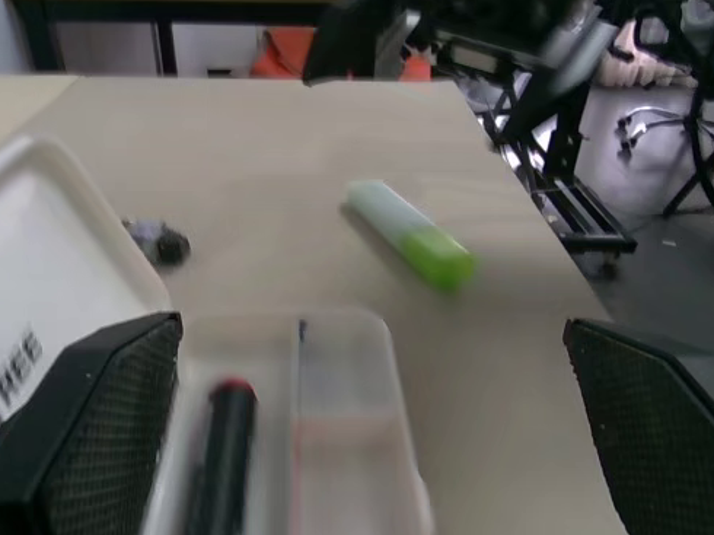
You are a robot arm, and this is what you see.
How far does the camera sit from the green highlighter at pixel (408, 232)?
About 30.0 cm.
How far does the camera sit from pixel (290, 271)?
About 28.5 cm.
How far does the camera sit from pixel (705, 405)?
About 6.7 cm.
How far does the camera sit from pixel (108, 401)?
About 6.8 cm.
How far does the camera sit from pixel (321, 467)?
About 18.1 cm.
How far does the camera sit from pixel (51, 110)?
About 50.0 cm.
